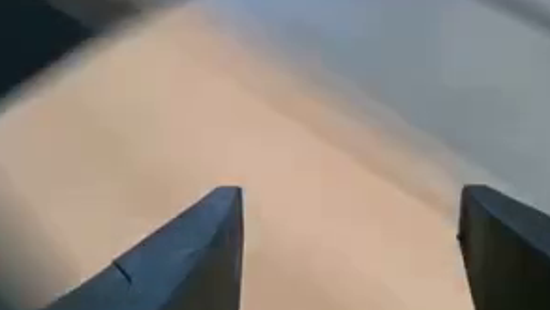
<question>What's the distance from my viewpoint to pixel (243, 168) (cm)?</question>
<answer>39.1 centimeters</answer>
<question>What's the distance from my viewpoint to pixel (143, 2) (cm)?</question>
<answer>53.6 centimeters</answer>
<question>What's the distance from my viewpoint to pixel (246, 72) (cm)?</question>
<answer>43.3 centimeters</answer>
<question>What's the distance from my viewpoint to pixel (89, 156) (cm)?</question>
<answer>39.3 centimeters</answer>
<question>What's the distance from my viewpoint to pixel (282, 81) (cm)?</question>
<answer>43.0 centimeters</answer>
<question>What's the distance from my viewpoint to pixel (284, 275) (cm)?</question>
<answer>35.4 centimeters</answer>
